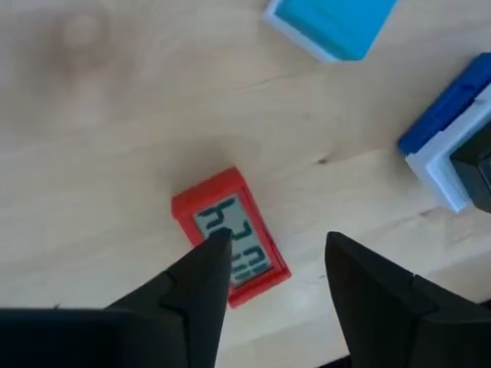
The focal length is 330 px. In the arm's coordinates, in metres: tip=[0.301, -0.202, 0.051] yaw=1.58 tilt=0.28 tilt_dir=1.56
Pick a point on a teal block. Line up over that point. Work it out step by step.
Teal block: pixel (330, 24)
Where the gripper would land: (242, 196)
Error right in the image ≈ 0.028 m
Error up in the image ≈ 0.070 m
Image right, in the arm's axes = (cos(yaw), sin(yaw)) = (cos(1.58), sin(1.58)) = (-0.009, 1.000)
Image up, in the arm's axes = (-sin(yaw), cos(yaw)) = (-1.000, -0.009)
Move = error right × image right + error up × image up = 0.028 × (-0.009, 1.000) + 0.070 × (-1.000, -0.009) = (-0.070, 0.027) m
New position = tip + move = (0.301, -0.202) + (-0.070, 0.027) = (0.231, -0.175) m
Distance to move = √((-0.070)² + 0.027²) = 0.075 m
Lined up to begin with (within 0.02 m)? 0.075 ≥ 0.02, so no
